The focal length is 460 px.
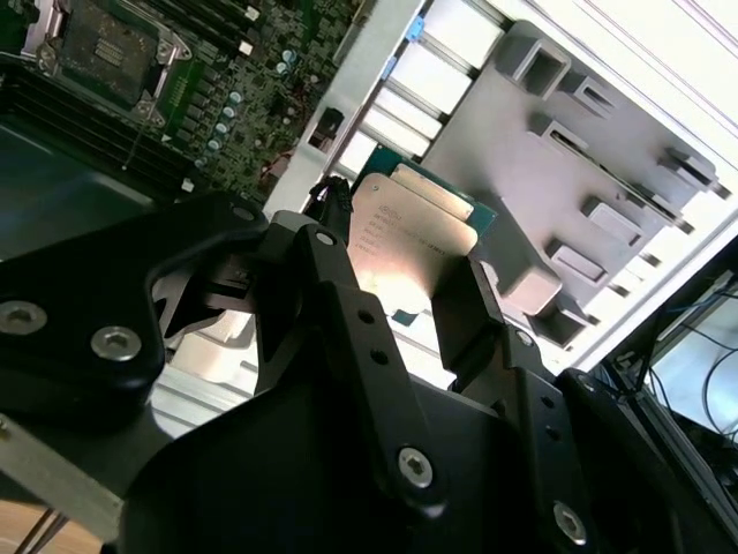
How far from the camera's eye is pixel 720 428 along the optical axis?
1.539 metres

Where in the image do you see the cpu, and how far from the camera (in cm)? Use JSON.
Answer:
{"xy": [415, 231], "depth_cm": 15.0}

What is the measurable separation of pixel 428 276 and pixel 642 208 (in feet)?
0.988

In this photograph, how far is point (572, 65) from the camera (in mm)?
335

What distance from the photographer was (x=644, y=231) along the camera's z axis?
0.395 meters

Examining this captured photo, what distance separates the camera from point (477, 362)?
128mm

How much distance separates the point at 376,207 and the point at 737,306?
1540 mm

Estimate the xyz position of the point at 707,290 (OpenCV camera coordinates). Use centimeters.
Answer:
(85.9, 4.2, 114.2)

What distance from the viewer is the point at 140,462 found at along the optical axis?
0.210 feet

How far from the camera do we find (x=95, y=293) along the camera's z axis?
0.073 m

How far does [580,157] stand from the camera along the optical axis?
374 mm

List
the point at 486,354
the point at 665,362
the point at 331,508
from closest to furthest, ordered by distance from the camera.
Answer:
the point at 331,508
the point at 486,354
the point at 665,362

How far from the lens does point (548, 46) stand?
304mm

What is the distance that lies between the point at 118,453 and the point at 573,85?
36.6 centimetres

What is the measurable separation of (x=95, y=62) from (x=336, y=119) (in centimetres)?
23.6

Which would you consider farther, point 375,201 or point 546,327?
point 546,327

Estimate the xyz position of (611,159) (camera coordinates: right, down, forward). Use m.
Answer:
(0.203, -0.094, 0.376)

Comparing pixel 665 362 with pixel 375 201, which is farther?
pixel 665 362
